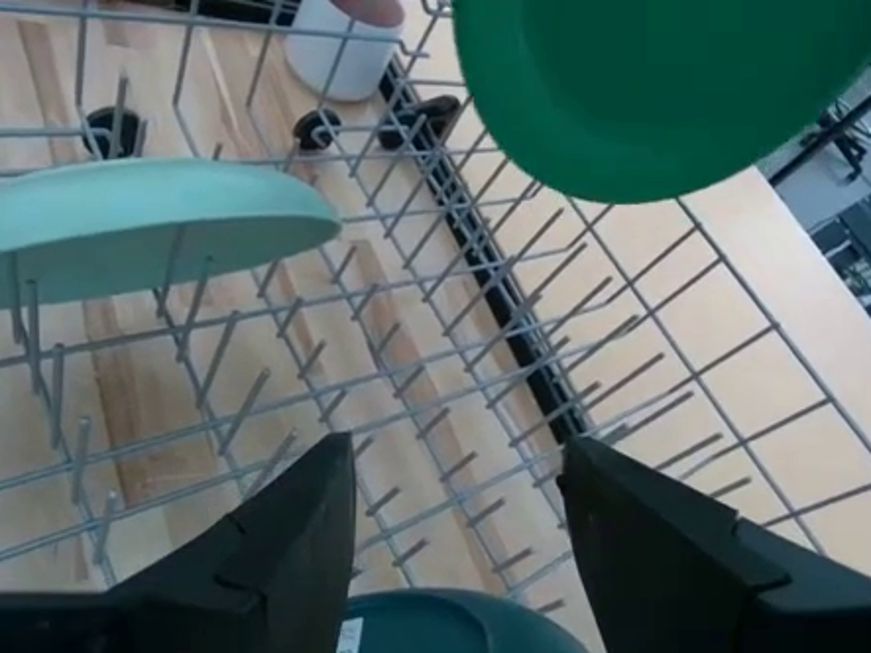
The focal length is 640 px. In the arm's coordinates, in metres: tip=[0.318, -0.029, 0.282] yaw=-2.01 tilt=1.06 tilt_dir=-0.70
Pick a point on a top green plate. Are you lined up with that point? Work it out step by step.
Top green plate: pixel (83, 227)
Where the gripper would land, going straight down: below the picture
Gap right in the picture ≈ -0.086 m
Gap up in the picture ≈ 0.101 m
Picture right, in the arm's axes = (cos(yaw), sin(yaw)) = (cos(-2.01), sin(-2.01)) = (-0.425, -0.905)
Picture up, in the arm's axes = (-sin(yaw), cos(yaw)) = (0.905, -0.425)
Move = gap right × picture right + gap up × picture up = -0.086 × (-0.425, -0.905) + 0.101 × (0.905, -0.425) = (0.128, 0.035) m
Target = tip + move = (0.318, -0.029) + (0.128, 0.035) = (0.446, 0.006) m
Distance to move = √(0.128² + 0.035²) = 0.133 m
Lined up (within 0.02 m)? 0.133 ≥ 0.02, so no
